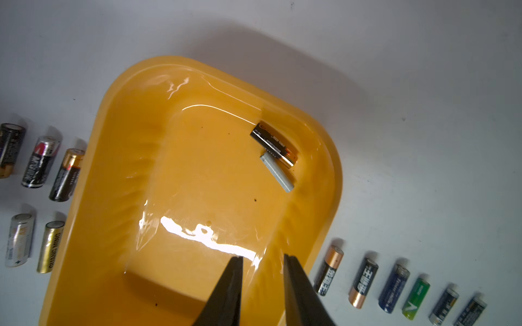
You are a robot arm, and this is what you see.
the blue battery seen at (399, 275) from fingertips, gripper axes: Right: 5.7 inches, down: 3.9 inches and forward: 2.4 inches.
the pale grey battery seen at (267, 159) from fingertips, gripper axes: Right: 0.2 inches, up: 0.5 inches and forward: 3.6 inches.
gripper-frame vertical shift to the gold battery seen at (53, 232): Down: 1.9 inches.
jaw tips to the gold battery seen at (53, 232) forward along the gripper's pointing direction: 2.6 inches.
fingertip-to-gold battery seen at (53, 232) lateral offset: Left: 7.9 inches.
